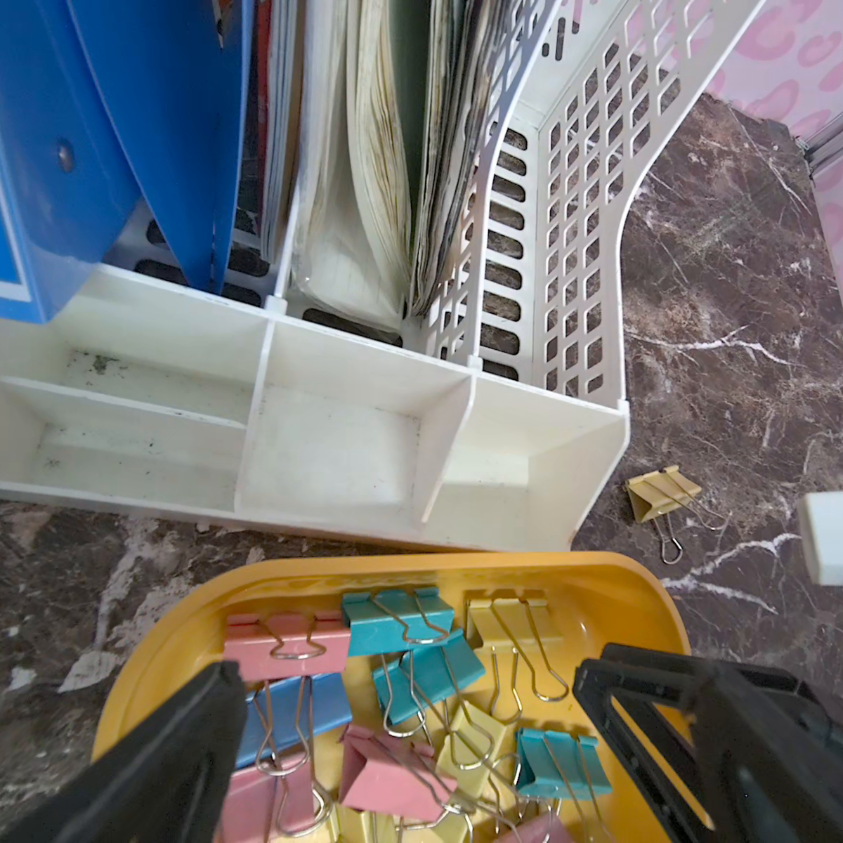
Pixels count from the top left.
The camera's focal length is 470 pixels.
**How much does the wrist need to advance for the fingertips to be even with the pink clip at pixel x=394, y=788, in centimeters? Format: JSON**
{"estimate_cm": 4.6}

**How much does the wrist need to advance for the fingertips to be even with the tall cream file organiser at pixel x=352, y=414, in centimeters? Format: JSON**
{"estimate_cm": 14.9}

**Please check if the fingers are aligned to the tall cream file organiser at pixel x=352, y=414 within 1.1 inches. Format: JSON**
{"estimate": false}

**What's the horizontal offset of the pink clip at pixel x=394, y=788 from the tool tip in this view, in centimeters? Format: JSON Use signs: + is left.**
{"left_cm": 2.9}

